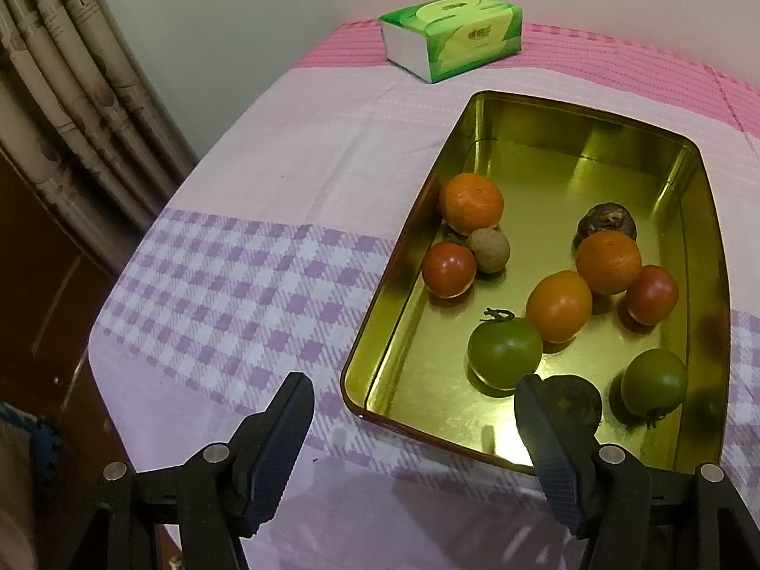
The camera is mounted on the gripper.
The green tissue pack or the red tomato at (448, 267), which is larger in reality?
=> the green tissue pack
Is the red tomato at (448, 267) to the right of the dark wrinkled fruit at (607, 216) or to the left of it, in the image?
=> left
To reach the dark wrinkled fruit at (607, 216), which way would the green tissue pack need to slide across the image, right or left?
=> right
Destination is the red tomato at (448, 267). Moving the green tissue pack there: closer to the camera or farther from the camera?
=> closer
Vertically in the frame, which direction is the red tomato at (448, 267) from the gold metal tray at (556, 160): down or up?
=> down
